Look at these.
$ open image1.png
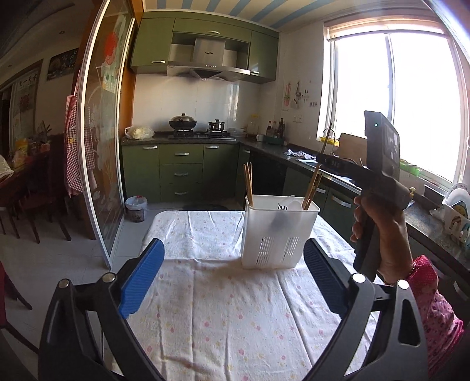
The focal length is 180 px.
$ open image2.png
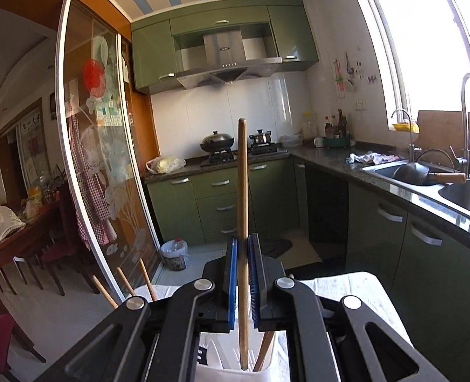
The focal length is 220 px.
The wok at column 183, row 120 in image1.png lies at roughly 1.81 metres from the camera.
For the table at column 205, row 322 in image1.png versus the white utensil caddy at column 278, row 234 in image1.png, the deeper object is the white utensil caddy.
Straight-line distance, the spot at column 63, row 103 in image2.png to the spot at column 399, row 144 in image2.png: 1.95 metres.
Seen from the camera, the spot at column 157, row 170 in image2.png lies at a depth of 1.81 metres.
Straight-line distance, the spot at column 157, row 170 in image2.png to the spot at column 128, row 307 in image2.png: 1.88 metres.
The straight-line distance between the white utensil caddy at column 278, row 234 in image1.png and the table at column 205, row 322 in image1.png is 0.21 metres.
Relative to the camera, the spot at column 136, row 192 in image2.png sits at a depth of 1.63 metres.
